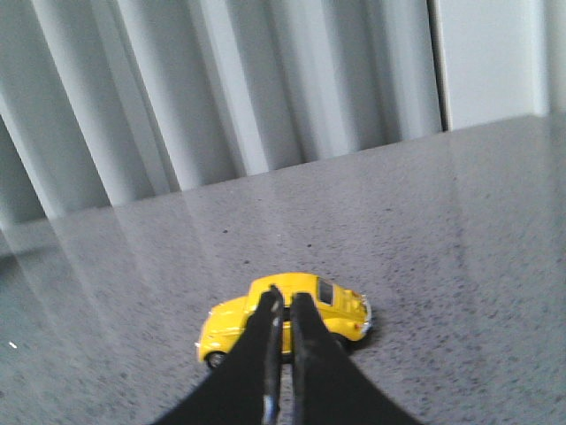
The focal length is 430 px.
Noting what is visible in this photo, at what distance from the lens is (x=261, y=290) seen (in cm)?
26.7

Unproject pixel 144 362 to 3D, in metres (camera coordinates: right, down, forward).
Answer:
(-0.096, 0.107, 0.294)

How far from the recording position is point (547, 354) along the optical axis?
0.214 meters

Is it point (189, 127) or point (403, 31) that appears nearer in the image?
point (403, 31)

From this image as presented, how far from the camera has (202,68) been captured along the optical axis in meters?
0.652

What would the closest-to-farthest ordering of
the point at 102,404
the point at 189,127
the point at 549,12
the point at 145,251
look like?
the point at 102,404 < the point at 145,251 < the point at 549,12 < the point at 189,127

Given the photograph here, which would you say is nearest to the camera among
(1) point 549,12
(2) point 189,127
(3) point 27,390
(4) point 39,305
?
(3) point 27,390

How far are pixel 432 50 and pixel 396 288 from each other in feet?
1.380

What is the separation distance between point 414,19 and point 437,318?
1.478 feet

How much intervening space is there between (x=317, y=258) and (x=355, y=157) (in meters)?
0.289

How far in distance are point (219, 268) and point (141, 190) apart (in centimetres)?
37.0

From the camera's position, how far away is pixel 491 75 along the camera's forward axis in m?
0.589

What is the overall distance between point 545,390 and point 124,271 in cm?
38.1

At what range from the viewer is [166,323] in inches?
13.10

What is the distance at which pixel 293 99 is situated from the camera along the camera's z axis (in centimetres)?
66.9

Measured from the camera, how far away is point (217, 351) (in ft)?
0.853

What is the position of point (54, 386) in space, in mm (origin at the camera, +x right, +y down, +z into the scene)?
(-157, 124, 296)

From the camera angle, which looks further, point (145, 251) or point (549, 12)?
point (549, 12)

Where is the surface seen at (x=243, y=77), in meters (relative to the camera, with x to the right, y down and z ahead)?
(-0.061, -0.178, 0.615)

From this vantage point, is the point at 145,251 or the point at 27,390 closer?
the point at 27,390

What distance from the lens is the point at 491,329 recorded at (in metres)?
0.240

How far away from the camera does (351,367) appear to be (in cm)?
7.7

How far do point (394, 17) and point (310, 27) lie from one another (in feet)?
0.373
